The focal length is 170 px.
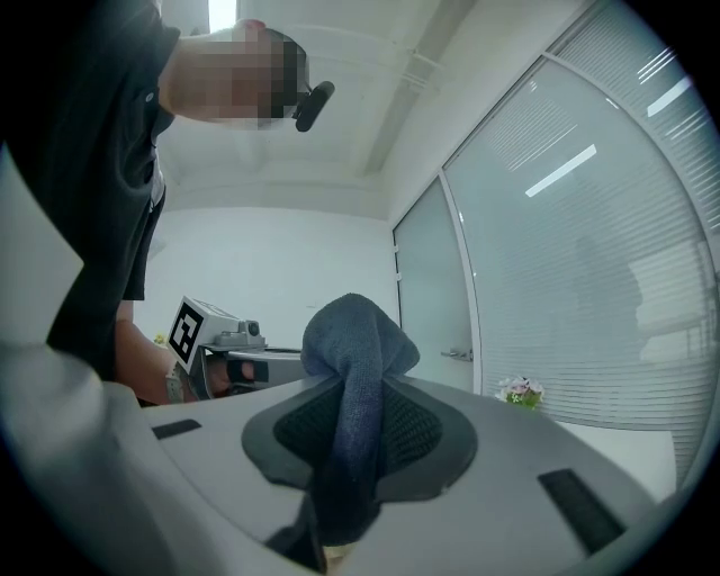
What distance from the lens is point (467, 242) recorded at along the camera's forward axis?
90.5cm

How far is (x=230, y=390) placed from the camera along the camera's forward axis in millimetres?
126

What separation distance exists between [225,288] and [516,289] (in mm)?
2151

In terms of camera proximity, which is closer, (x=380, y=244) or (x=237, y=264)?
(x=237, y=264)

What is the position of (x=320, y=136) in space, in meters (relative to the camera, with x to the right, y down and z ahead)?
(-0.524, -1.892, 1.691)

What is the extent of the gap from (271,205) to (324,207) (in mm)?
617

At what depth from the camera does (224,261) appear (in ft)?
4.683

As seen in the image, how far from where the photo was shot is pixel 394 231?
1899 mm

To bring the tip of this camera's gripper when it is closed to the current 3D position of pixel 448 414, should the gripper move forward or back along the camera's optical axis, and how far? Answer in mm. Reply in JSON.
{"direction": "back", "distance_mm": 53}

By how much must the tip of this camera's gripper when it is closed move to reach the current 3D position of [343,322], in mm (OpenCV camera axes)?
(-5, -30, 0)

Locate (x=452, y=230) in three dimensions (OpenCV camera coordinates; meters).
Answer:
(0.607, -0.379, 1.023)

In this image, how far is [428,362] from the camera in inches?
48.08

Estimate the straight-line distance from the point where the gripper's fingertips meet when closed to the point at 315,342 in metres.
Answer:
0.029

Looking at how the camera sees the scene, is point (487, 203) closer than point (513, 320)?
No

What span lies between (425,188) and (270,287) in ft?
5.413

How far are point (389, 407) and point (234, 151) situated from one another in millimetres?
2923

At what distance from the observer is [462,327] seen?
0.923 meters

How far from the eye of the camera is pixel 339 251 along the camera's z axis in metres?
1.734

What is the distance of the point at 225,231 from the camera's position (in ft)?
4.933

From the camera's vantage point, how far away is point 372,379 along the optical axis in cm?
9.4

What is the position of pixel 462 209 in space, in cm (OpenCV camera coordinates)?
(63.7, -48.6, 92.3)

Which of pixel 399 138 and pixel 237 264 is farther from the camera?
pixel 399 138

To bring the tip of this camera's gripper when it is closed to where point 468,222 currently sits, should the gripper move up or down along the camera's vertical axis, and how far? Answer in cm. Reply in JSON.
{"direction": "up", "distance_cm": 44.3}

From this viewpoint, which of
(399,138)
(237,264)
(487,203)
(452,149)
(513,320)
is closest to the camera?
(513,320)

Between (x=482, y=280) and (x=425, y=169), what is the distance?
3.553 ft

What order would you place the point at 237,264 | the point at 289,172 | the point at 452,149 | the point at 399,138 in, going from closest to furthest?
1. the point at 452,149
2. the point at 237,264
3. the point at 399,138
4. the point at 289,172

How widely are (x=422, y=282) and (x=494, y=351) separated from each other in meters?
0.776
